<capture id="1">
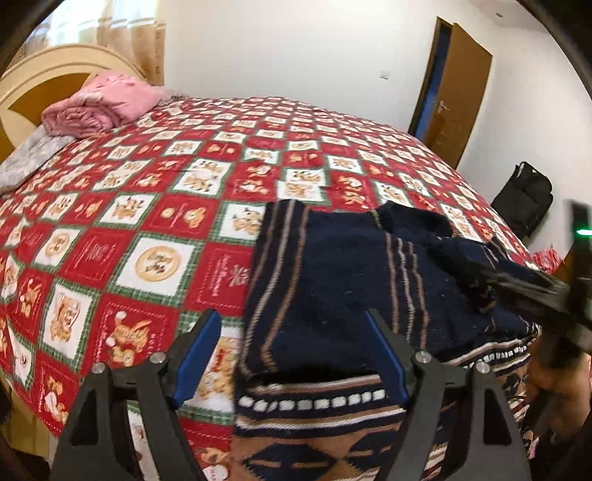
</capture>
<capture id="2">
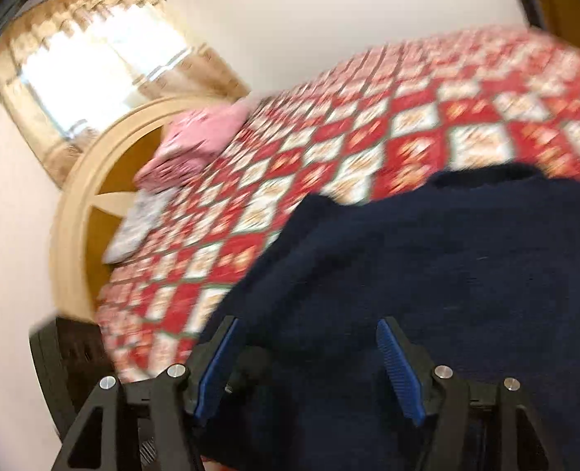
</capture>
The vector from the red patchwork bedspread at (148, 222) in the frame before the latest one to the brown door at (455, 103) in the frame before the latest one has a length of 2727 mm.
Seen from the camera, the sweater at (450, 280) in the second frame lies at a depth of 142 mm.
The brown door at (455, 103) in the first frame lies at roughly 1481 mm from the camera.
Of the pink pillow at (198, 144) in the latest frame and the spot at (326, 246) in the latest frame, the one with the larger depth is the pink pillow at (198, 144) in the latest frame.
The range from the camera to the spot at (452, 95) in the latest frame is 334 mm.
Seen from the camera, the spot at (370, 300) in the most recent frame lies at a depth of 169 mm.
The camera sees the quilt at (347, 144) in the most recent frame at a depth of 440 mm.
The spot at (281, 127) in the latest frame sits 775 mm from the camera.
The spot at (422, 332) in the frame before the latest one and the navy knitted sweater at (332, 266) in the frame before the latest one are 111 mm apart.
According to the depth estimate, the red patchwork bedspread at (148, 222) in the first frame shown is 260 mm from the camera.
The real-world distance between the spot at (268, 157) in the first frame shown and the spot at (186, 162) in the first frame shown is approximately 177 mm.
